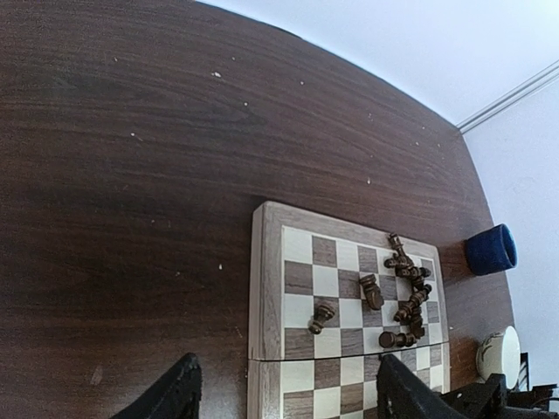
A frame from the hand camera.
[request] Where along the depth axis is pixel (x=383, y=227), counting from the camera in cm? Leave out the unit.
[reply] 38.9
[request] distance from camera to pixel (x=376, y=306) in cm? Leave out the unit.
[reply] 28.2
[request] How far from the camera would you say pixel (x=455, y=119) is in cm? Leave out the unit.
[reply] 76.8
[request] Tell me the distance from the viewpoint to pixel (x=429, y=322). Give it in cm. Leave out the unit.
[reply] 33.7
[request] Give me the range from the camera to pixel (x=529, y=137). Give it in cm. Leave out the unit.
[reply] 62.0
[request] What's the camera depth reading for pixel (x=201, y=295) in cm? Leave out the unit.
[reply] 23.4
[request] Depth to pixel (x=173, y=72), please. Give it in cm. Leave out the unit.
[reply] 29.7
